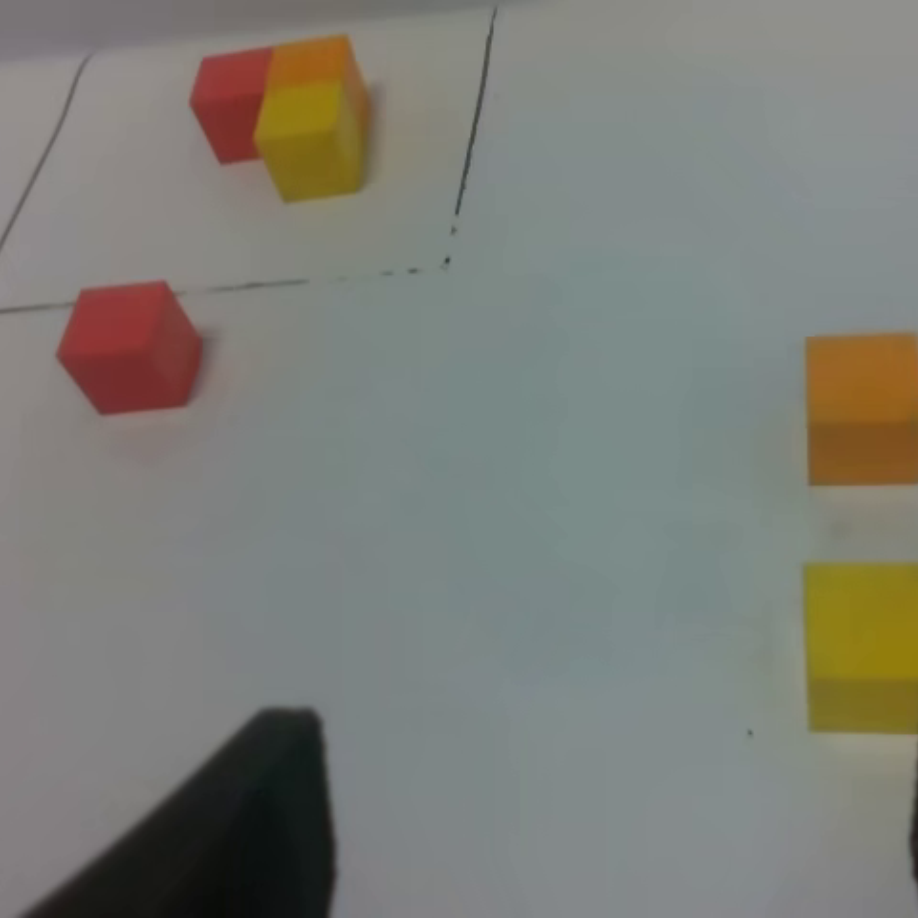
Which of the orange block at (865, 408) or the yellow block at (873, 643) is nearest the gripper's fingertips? The yellow block.
